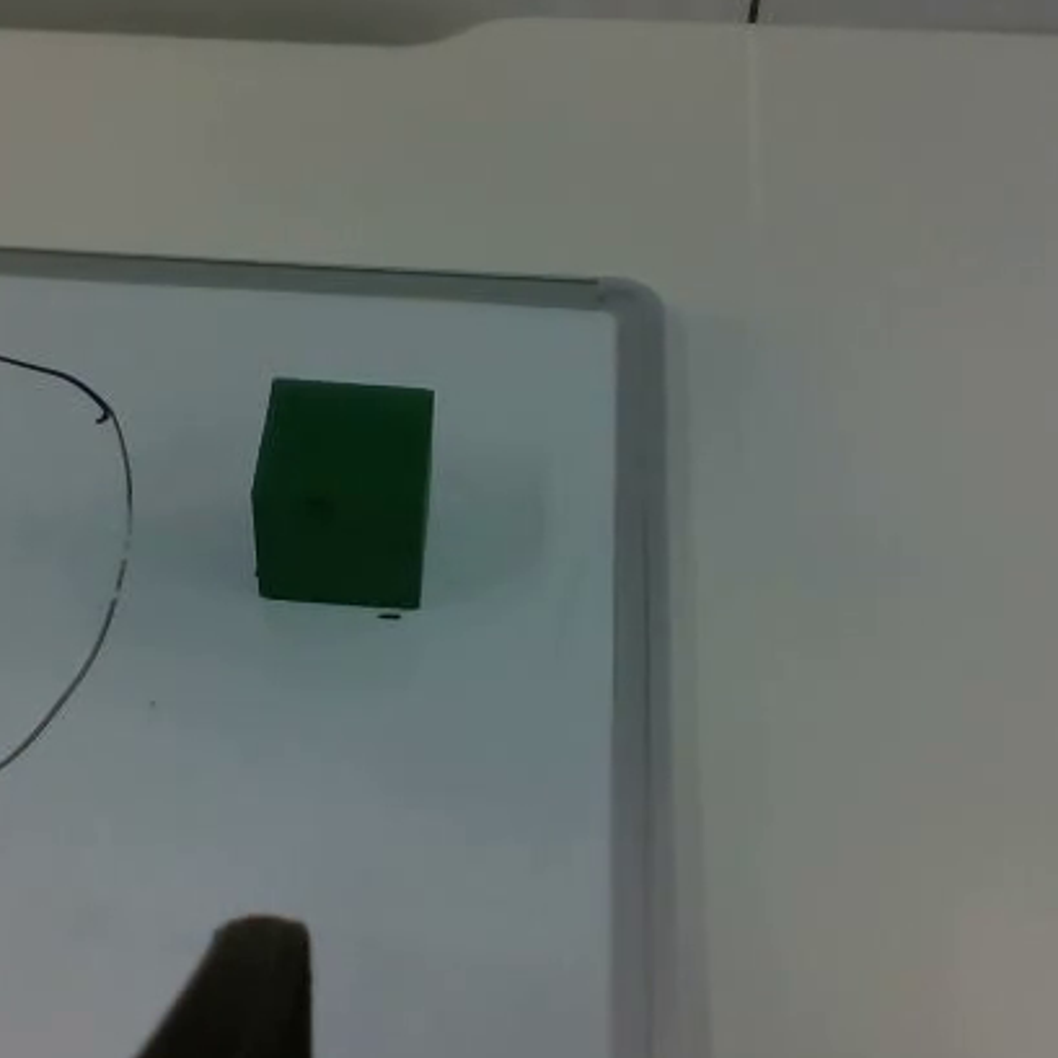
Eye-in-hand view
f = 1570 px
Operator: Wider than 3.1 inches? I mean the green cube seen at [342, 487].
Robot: Nope
